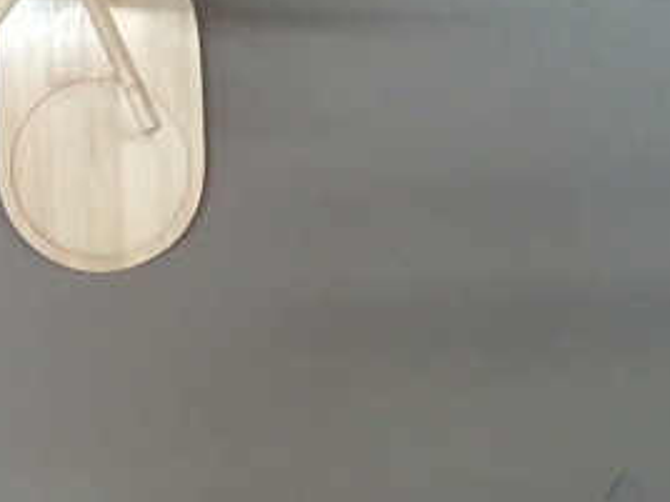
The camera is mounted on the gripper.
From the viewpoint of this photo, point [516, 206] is 68cm away.
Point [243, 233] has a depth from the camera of 65cm.
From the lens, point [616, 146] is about 68cm away.
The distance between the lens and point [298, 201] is 65cm.
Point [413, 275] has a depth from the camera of 68cm.
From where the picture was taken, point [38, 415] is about 65cm away.
